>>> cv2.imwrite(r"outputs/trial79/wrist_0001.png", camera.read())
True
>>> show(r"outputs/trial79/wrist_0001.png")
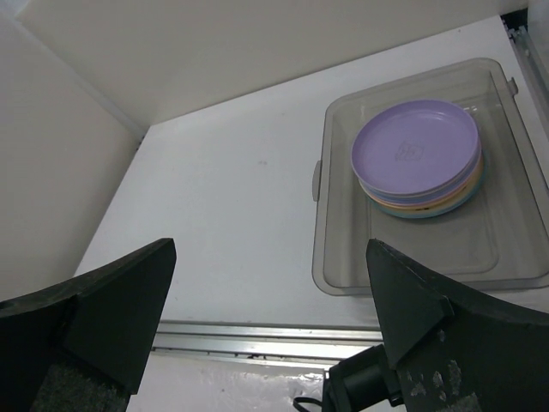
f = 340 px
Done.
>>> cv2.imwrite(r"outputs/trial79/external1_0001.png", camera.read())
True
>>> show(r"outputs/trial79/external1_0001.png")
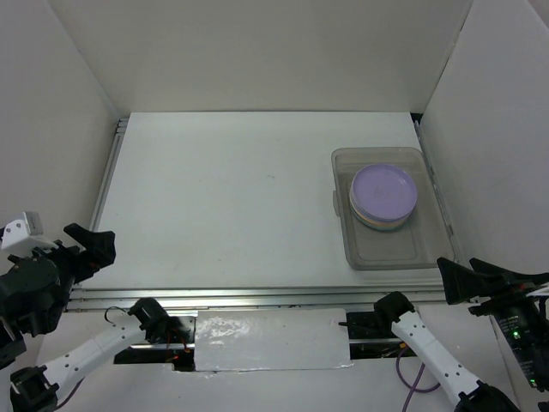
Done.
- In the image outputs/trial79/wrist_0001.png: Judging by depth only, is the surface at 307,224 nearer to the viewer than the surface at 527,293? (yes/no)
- no
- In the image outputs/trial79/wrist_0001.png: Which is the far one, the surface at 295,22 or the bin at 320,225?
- the surface at 295,22
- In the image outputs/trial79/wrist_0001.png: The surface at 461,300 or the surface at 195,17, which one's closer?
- the surface at 461,300
